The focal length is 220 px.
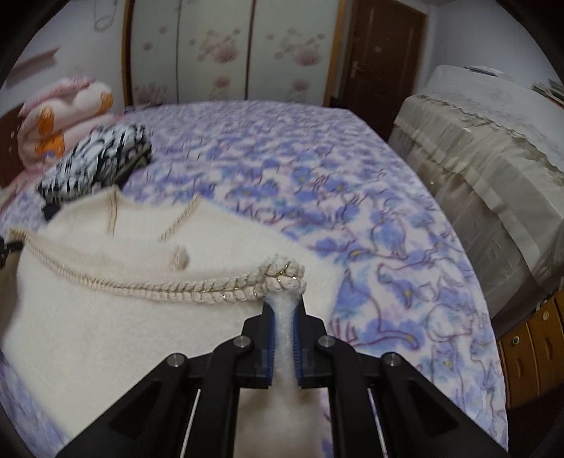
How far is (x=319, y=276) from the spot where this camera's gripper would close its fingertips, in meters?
0.13

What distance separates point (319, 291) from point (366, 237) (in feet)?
0.46

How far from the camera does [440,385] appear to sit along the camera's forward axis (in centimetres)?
16.0

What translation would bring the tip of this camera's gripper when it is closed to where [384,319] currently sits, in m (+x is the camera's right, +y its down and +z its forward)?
(0.119, 0.054, 0.096)

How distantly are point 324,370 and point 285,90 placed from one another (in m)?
2.04

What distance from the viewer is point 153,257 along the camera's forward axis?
0.793 feet

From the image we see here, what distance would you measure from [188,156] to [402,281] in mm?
547

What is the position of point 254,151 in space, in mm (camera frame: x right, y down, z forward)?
(-73, -234, 516)

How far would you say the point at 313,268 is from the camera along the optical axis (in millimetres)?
257

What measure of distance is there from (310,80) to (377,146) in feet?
4.53

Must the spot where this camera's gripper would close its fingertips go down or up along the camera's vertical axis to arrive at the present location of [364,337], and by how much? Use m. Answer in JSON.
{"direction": "down", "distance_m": 0.068}

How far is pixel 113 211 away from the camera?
0.992 ft

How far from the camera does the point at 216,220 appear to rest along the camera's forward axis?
1.005ft

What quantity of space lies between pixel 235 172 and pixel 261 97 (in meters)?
1.68

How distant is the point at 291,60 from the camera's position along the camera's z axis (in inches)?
53.12

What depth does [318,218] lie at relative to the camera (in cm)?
34.6

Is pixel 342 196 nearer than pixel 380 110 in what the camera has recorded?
Yes

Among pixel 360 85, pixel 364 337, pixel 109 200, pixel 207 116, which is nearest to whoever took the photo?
pixel 364 337

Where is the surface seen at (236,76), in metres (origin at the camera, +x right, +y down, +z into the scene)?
(-0.412, -1.477, 1.471)

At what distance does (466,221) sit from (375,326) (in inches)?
33.56

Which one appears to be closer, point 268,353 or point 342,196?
point 268,353

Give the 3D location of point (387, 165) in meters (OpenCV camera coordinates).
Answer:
(0.290, -0.215, 0.519)

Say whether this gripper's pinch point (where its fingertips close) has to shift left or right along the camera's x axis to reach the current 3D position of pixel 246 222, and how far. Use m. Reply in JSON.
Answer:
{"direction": "left", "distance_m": 0.053}

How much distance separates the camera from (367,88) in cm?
187.9

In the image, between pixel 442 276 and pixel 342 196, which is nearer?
pixel 442 276

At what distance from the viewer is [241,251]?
0.27m

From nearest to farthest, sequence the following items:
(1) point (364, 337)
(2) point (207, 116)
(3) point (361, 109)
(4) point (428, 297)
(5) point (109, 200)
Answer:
(1) point (364, 337)
(4) point (428, 297)
(5) point (109, 200)
(2) point (207, 116)
(3) point (361, 109)
